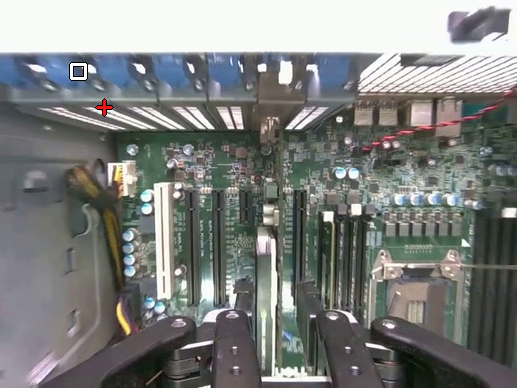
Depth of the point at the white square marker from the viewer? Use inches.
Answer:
4.7
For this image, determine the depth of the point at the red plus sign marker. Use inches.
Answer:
5.7
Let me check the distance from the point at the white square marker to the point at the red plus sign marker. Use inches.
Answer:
1.1
